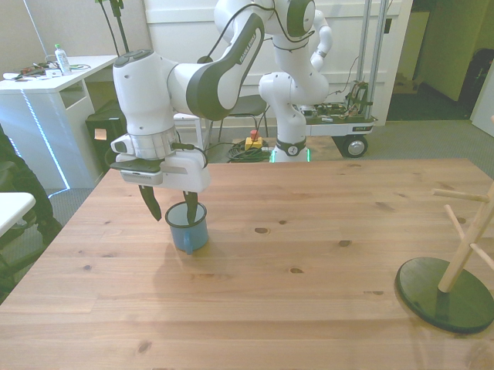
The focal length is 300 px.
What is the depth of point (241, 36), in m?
0.571
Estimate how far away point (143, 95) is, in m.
0.501
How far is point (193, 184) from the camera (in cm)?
58.5
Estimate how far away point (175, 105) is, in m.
0.571
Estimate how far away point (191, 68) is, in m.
0.540
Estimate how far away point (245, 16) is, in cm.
59.8
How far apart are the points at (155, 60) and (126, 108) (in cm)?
9.4
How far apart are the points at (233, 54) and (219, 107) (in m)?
0.106
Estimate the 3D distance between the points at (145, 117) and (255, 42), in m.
0.270
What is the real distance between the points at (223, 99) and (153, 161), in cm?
17.9
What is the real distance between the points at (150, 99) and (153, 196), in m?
0.238
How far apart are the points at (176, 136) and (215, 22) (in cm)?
28.0
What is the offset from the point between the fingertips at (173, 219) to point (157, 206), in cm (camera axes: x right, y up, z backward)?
-3.8, 2.8, -0.3
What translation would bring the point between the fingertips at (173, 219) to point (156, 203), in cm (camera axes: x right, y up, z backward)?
-3.8, 3.7, 0.1
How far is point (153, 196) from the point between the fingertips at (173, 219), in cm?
6.8
